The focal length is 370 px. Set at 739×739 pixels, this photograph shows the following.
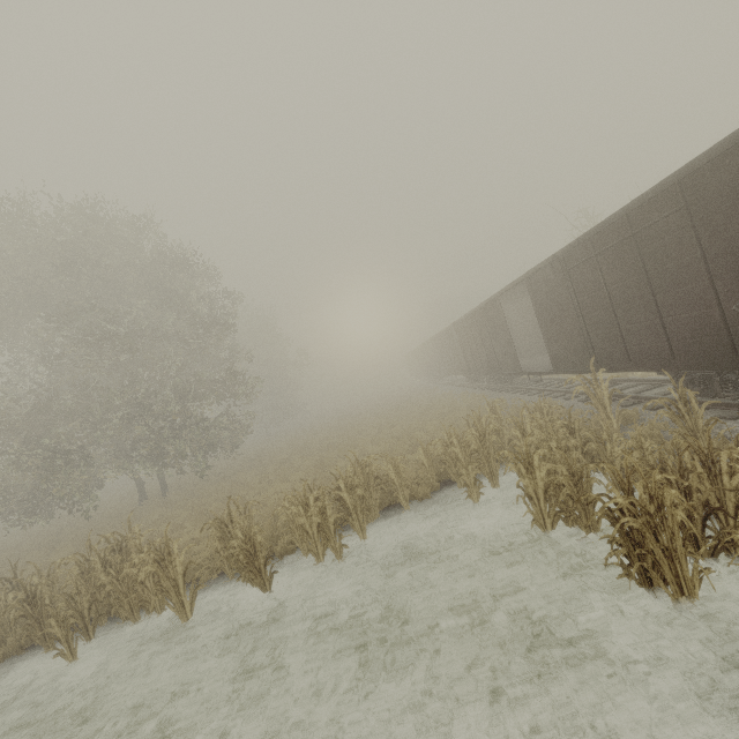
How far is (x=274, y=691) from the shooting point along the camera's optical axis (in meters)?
5.42

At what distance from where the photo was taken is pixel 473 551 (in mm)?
7297

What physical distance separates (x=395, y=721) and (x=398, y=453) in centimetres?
1038

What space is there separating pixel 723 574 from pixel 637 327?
5344 millimetres

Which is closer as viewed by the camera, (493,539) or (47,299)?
(493,539)

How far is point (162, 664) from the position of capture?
6723 millimetres

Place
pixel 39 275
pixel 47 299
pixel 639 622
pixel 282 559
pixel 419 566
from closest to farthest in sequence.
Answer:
pixel 639 622
pixel 419 566
pixel 282 559
pixel 39 275
pixel 47 299

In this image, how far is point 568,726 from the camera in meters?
3.80

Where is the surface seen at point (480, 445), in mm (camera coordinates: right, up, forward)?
(2834, -1924, 9398)

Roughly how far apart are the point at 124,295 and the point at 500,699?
22.6 metres

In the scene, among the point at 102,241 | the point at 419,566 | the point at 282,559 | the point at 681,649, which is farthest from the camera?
the point at 102,241

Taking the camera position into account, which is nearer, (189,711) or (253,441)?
(189,711)

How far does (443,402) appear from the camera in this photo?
25.2 meters

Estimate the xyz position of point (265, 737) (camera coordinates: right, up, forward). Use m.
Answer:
(-1.34, -4.73, 4.75)

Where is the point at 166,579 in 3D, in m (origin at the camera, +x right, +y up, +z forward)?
(-4.10, -4.24, 7.47)

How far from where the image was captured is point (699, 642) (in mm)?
4215

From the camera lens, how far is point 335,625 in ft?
21.0

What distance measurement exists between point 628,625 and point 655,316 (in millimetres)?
6173

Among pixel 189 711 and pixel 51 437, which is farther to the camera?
pixel 51 437

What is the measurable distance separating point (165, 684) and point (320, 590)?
9.43ft

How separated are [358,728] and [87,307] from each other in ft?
62.2

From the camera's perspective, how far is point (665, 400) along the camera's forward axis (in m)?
6.63

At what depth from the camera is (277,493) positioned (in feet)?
45.4
